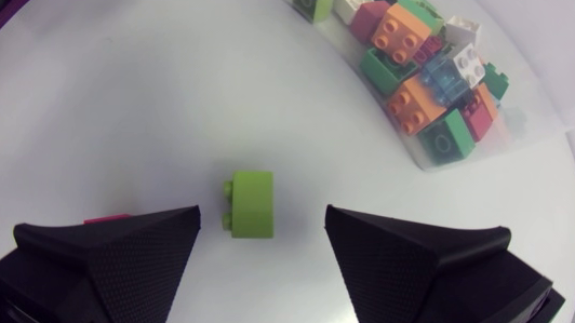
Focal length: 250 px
Input: between the green brick seen at 252,204 and the spot at 143,287 which is further from camera
[a] the green brick seen at 252,204
[b] the spot at 143,287
Output: a
Input: Which of the spot at 406,44 and the spot at 129,12 is at the greater distance from the camera?
[a] the spot at 129,12
[b] the spot at 406,44
Output: a
Input: Depth estimate for the spot at 71,84, please.
[a] 8.1 inches
[b] 16.1 inches
[c] 11.4 inches
[d] 5.7 inches
Output: d
Input: From where the camera is, is the spot at 445,138 the more distant one compared to the spot at 259,28?
[a] Yes
[b] No
Output: b
Input: How far back from the lens is the spot at 396,34?
[a] 1.2 inches
[b] 5.3 inches
[c] 2.6 inches
Output: b
Input: Distance, the spot at 445,138 to the green brick seen at 252,204?
[a] 5.1 inches
[b] 2.9 inches
[c] 1.7 inches
Output: a
